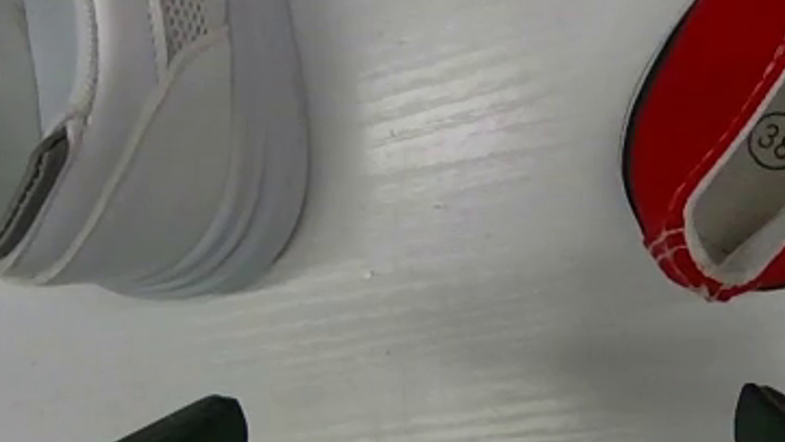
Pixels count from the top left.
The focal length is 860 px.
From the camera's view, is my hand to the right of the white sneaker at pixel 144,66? Yes.
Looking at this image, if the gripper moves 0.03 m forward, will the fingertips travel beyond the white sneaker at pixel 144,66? No.
